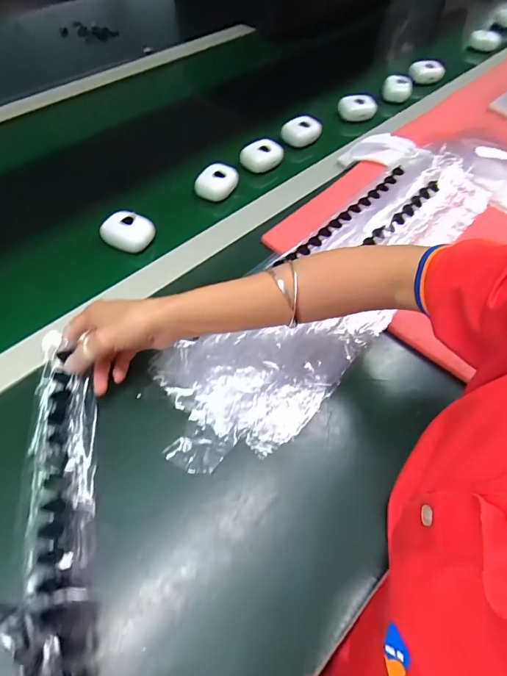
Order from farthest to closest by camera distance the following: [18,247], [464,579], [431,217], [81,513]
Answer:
1. [18,247]
2. [431,217]
3. [81,513]
4. [464,579]

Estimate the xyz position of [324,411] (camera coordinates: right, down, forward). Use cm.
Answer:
(6.9, 7.2, 40.5)

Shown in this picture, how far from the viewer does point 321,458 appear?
1.263 feet

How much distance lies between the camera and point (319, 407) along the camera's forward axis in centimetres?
40.5

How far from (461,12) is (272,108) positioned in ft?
4.447

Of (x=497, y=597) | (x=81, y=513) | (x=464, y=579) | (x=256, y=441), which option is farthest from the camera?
(x=256, y=441)

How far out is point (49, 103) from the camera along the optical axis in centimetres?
69.2

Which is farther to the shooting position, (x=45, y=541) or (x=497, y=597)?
(x=45, y=541)

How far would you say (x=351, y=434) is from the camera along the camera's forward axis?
1.302 ft

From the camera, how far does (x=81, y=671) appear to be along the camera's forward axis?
27.3cm

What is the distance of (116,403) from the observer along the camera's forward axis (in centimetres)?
39.3

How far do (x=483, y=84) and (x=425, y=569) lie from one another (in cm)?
89.0

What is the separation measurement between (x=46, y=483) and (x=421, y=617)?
282 mm

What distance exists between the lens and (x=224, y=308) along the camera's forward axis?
35.7 centimetres

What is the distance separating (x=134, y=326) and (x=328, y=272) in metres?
0.169

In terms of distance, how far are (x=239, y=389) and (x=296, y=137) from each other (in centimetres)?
44.3

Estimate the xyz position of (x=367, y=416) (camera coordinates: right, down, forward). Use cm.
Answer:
(11.4, 7.8, 41.4)

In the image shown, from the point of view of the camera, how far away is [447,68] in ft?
2.709

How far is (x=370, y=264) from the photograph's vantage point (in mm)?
348

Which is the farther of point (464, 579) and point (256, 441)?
point (256, 441)

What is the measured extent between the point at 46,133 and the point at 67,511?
62.2cm

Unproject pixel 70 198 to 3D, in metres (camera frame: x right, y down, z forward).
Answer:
(-0.309, -0.236, 0.700)

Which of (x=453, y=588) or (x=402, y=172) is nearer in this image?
(x=453, y=588)
